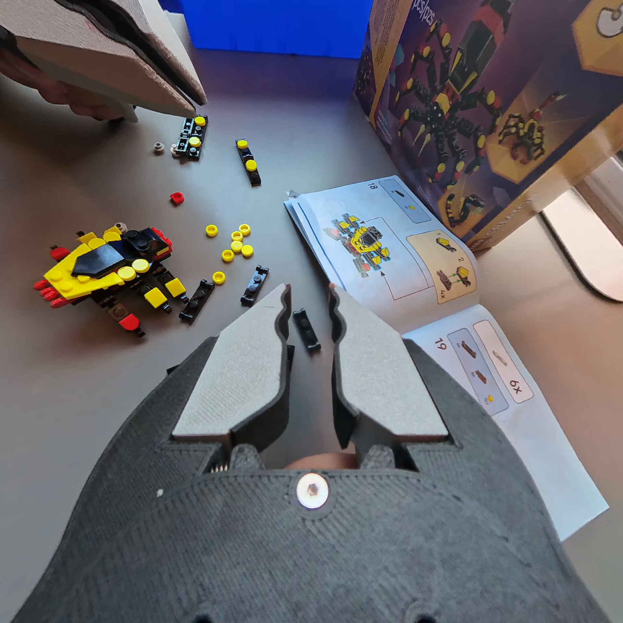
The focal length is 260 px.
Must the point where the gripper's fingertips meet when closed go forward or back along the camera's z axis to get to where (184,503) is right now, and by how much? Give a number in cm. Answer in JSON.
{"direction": "back", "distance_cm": 10.5}

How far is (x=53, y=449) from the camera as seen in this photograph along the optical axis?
0.132 m

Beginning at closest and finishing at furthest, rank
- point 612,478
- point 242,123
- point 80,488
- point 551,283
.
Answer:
point 80,488 < point 612,478 < point 551,283 < point 242,123

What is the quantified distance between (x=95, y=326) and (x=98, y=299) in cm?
2.4

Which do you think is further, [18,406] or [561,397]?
[561,397]

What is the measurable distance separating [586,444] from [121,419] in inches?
10.83

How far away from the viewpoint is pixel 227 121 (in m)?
0.226

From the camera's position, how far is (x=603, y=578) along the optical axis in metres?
0.138

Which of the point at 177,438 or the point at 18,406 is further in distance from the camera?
the point at 18,406

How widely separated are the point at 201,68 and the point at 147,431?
0.322 m

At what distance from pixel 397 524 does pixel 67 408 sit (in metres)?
0.172

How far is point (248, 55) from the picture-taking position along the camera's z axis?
0.261 m

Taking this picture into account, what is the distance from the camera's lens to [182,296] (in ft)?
0.544

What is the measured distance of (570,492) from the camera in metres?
0.150

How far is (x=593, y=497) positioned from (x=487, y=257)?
16.1cm

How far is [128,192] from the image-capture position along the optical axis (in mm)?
190

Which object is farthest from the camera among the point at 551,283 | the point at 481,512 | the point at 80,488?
the point at 551,283

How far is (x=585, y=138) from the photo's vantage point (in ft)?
0.369

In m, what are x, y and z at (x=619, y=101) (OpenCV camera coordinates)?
(0.117, -0.080, 0.099)

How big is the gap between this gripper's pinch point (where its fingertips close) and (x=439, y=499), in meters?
0.118

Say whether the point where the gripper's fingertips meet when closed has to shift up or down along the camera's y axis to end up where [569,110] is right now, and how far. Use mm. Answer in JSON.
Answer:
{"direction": "up", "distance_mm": 73}

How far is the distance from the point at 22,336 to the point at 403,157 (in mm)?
287

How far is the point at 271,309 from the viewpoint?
4.35 inches

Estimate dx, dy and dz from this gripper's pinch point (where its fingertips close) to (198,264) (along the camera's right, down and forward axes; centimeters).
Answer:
(-7.6, -1.8, 2.4)

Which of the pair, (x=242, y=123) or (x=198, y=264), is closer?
(x=198, y=264)

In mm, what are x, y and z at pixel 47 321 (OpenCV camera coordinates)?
(-154, 6, 153)

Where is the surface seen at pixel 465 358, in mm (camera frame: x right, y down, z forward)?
(100, 30, 169)
